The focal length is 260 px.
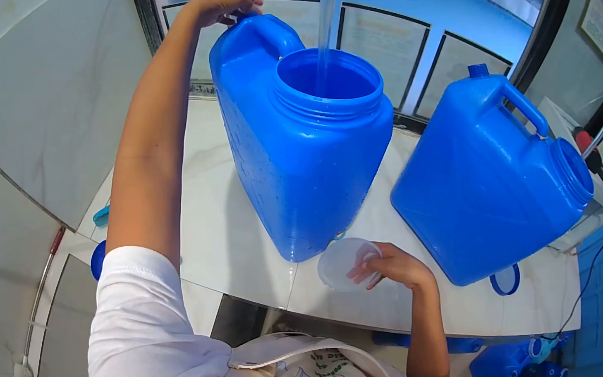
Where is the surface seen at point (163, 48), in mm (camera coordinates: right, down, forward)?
(-155, -165, 229)

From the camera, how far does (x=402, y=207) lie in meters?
0.601

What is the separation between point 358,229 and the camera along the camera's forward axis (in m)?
0.607

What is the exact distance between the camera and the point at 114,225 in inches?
6.42

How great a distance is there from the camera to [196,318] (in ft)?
1.550

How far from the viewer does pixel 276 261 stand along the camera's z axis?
55.7 cm

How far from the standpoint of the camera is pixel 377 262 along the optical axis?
0.373 meters

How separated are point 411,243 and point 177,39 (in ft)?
2.048

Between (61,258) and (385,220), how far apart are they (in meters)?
0.954

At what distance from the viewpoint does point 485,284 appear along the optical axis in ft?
1.687

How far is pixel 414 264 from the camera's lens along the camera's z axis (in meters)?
0.356

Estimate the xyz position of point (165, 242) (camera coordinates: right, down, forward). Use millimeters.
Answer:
(-108, 42, 178)

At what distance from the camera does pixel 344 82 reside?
282 millimetres

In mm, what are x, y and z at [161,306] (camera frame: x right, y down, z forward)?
(-96, 79, 142)
